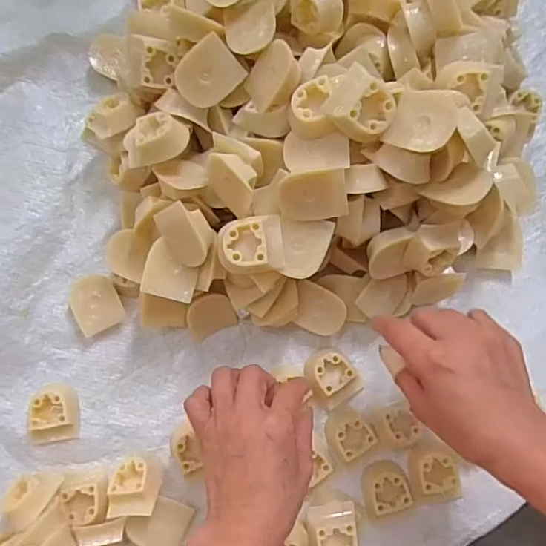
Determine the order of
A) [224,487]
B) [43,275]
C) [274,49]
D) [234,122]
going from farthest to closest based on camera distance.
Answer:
[43,275] > [234,122] > [274,49] > [224,487]

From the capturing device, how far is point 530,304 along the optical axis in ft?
1.442

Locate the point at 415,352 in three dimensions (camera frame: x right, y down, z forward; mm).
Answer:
(91, 50, 316)

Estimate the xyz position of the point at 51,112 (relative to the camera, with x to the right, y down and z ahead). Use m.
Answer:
(-0.204, -0.148, 0.458)

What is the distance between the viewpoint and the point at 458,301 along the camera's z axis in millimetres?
437

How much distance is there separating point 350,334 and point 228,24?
268 millimetres

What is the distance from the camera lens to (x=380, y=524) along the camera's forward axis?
398mm

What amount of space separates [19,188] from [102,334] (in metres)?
0.147

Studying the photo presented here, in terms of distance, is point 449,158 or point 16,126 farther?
point 16,126

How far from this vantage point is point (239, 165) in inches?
13.67

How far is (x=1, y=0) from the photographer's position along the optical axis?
480mm

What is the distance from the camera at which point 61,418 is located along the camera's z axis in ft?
1.318

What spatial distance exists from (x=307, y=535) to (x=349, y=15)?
0.411 meters

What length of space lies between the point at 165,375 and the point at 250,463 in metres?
0.143

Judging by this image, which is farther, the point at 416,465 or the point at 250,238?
the point at 416,465

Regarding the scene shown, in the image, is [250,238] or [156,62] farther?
[156,62]

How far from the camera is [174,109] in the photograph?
37.4cm

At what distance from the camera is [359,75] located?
1.066 feet

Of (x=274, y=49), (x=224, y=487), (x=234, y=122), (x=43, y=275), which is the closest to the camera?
(x=224, y=487)

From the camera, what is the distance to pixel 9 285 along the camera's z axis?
1.369 feet

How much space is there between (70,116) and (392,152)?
0.302 m

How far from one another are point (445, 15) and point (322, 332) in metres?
0.256

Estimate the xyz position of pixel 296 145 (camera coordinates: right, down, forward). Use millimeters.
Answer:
(17, -92, 360)
